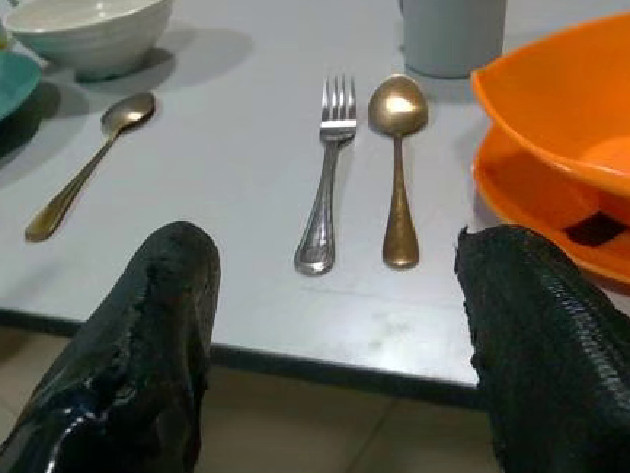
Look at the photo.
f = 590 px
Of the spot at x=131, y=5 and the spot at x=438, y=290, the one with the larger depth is the spot at x=131, y=5.
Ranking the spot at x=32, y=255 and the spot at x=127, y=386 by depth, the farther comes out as the spot at x=32, y=255.
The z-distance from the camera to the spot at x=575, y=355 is 2.6 inches.
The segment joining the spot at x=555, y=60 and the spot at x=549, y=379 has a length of 12.1 inches.
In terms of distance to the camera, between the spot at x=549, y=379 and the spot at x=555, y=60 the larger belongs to the spot at x=555, y=60.
